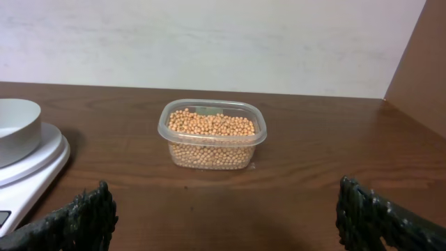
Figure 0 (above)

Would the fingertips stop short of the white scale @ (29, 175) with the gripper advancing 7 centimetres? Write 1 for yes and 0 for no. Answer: 1
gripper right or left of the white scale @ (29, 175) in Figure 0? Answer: Right.
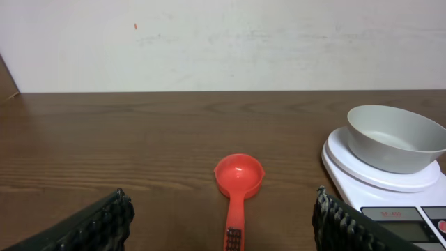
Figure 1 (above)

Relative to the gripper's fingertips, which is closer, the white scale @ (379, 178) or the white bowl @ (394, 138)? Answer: The white scale.
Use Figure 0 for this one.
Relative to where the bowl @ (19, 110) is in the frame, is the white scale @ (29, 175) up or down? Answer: Down.
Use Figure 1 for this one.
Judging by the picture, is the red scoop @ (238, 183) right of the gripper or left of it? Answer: Right.
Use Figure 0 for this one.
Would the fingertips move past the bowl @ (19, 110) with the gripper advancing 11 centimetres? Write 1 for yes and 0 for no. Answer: 0
